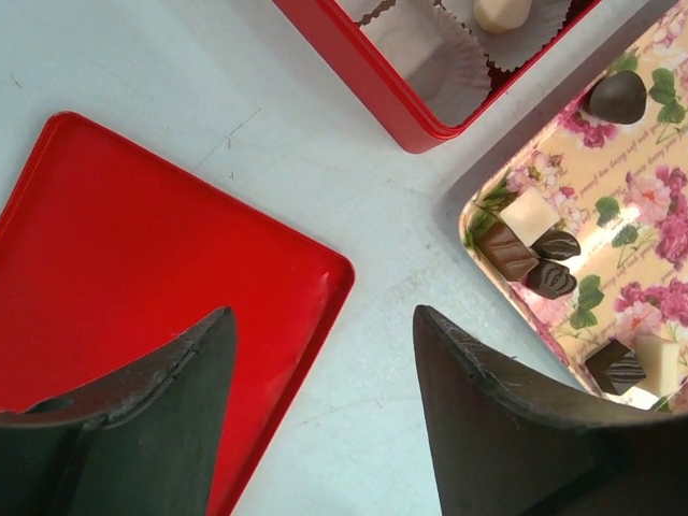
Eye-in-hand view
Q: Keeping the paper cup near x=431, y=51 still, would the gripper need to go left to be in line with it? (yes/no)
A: no
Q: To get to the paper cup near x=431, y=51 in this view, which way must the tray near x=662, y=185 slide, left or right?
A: left
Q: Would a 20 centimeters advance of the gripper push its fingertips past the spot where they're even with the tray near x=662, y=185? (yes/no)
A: yes
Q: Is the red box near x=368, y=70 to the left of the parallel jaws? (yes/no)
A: no
